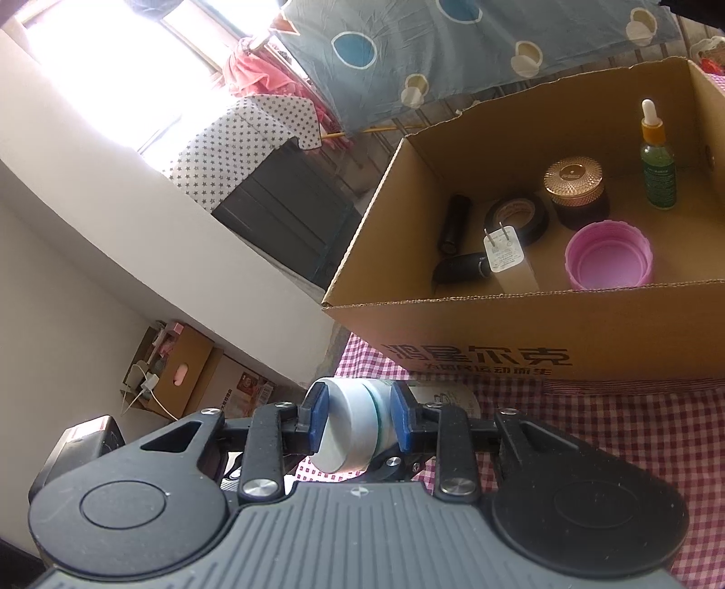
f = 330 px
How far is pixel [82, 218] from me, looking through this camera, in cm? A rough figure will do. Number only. 58
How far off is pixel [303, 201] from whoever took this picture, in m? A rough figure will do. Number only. 1.16
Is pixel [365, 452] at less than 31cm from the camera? yes
